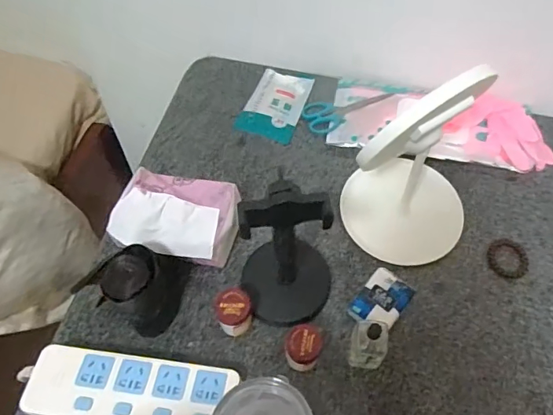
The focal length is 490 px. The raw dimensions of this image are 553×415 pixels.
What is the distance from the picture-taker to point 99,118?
46.07 inches

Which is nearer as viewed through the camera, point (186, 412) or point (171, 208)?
point (186, 412)

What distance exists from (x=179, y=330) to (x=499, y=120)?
553mm

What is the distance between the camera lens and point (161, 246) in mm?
592

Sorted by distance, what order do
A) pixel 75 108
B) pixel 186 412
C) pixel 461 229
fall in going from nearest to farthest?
1. pixel 186 412
2. pixel 461 229
3. pixel 75 108

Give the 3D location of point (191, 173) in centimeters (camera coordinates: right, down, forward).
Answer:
(-12.2, -5.1, 72.7)

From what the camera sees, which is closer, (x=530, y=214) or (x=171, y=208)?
(x=171, y=208)

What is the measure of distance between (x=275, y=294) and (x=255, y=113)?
0.976 ft

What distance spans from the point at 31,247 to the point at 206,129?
1.257 ft

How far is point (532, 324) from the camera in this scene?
0.596m

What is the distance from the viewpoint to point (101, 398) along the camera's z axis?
0.546m

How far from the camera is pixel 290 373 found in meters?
0.577

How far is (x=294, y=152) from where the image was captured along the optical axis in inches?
29.43

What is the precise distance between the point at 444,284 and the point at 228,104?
1.427 feet

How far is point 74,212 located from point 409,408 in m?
0.711

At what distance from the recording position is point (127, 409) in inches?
21.07

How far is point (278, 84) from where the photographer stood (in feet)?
2.624

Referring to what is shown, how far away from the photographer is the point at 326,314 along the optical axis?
61.4 centimetres

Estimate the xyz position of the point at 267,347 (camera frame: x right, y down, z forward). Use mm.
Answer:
(-9, 167, 599)

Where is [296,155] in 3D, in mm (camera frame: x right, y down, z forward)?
(33, -81, 746)

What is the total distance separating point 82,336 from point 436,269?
0.446m

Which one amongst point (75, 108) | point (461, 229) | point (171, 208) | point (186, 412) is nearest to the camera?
point (186, 412)
